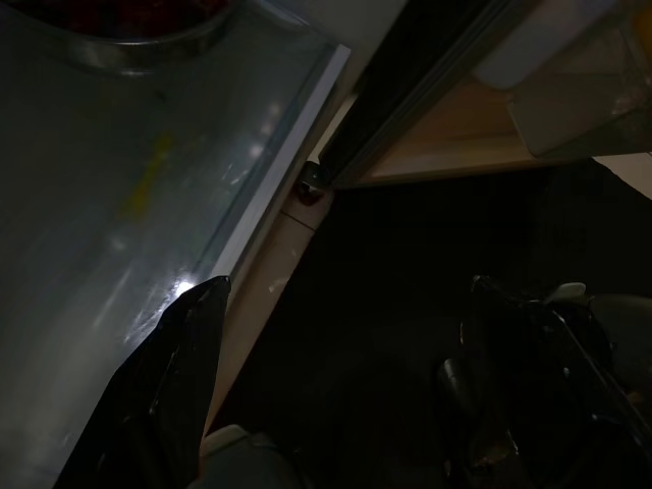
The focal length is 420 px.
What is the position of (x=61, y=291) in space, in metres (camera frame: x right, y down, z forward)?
(-0.154, 0.027, 0.238)

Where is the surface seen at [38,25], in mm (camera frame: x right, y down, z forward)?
(-155, -115, 220)

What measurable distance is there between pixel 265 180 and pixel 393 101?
0.177 m

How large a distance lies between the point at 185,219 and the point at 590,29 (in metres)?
0.302

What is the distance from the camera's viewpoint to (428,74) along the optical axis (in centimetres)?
34.8

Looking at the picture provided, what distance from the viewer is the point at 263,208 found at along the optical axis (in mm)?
272

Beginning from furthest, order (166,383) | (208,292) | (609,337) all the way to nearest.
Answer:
(609,337) > (208,292) > (166,383)

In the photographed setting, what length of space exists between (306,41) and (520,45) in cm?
16.5

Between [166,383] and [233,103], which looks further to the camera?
[233,103]

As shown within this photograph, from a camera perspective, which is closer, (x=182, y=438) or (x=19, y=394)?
(x=182, y=438)

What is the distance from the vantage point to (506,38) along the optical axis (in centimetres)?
30.4

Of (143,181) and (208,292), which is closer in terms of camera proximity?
(208,292)

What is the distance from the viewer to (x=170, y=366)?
7.3 cm

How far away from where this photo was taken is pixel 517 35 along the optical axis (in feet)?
0.987

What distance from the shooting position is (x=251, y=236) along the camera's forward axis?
264mm

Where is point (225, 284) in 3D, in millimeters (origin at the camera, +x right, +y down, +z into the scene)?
(-28, 11, 111)

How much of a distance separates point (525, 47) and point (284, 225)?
38.5cm

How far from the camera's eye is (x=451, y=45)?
31.6 cm

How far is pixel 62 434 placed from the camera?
0.225 metres

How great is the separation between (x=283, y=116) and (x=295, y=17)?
9.0cm

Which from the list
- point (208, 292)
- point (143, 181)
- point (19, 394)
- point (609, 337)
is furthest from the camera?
point (609, 337)

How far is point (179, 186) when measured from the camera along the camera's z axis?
11.01 inches
